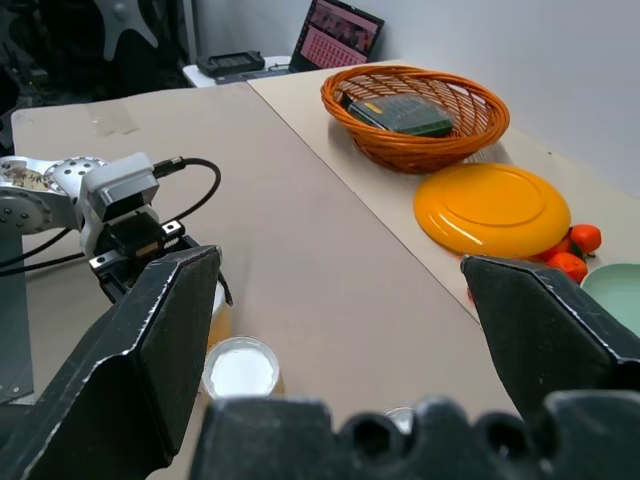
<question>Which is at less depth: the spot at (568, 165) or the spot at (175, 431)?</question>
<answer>The spot at (175, 431)</answer>
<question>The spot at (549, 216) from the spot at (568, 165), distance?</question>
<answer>25.3 cm</answer>
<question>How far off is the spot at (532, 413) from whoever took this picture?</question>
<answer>7.5 cm</answer>
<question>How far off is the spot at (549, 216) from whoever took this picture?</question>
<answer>46.5 cm</answer>
